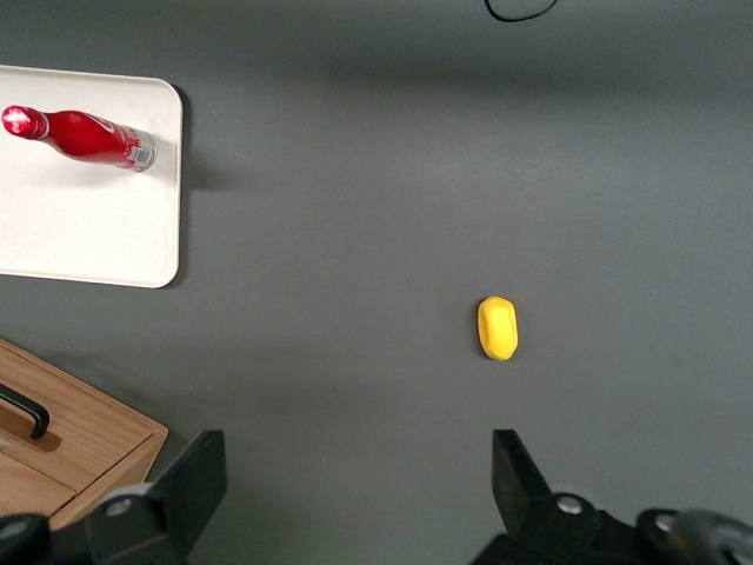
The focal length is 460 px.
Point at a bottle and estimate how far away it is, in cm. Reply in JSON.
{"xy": [82, 135], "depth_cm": 46.3}
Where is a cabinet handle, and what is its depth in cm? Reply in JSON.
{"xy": [8, 394], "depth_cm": 49.8}
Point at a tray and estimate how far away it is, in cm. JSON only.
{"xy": [87, 223], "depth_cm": 60.0}
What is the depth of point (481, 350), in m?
0.611
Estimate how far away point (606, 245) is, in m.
0.588
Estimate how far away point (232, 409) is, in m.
0.632
